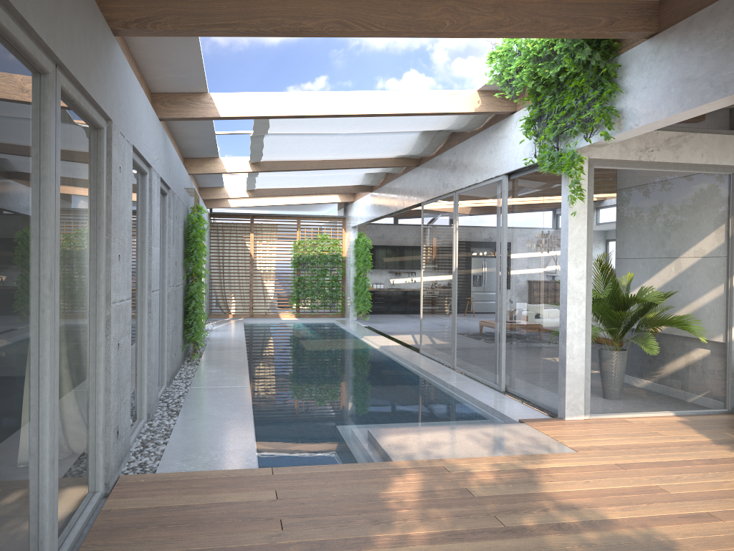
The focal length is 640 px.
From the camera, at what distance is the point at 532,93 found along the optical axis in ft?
22.3

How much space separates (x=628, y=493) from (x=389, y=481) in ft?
5.35

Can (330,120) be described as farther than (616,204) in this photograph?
Yes

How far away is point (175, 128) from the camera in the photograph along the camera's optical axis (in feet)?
28.3

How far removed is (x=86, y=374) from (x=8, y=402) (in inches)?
53.2

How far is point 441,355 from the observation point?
1039 centimetres

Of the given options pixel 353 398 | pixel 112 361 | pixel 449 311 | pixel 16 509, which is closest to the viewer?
pixel 16 509

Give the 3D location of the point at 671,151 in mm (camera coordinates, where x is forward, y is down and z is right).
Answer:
(6628, -1297, 3180)

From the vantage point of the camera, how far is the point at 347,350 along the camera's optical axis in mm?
12307

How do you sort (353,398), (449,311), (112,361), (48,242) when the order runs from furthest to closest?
(449,311) → (353,398) → (112,361) → (48,242)

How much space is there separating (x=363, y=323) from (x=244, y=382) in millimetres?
9357

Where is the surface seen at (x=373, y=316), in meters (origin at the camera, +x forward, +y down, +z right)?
(20.10, 1.30, 0.22)

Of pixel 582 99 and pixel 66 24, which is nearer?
pixel 66 24

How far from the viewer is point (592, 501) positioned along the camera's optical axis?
418cm

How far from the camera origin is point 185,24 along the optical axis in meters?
4.36

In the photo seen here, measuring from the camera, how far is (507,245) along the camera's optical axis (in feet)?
26.2

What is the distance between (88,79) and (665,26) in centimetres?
425

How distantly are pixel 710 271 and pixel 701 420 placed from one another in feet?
5.18

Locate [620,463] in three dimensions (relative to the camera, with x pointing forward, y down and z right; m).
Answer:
(4.99, 1.48, 1.99)

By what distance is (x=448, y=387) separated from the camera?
8.57 meters

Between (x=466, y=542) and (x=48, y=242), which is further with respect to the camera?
(x=466, y=542)

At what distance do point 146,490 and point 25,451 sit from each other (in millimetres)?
1651

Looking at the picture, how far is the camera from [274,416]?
268 inches
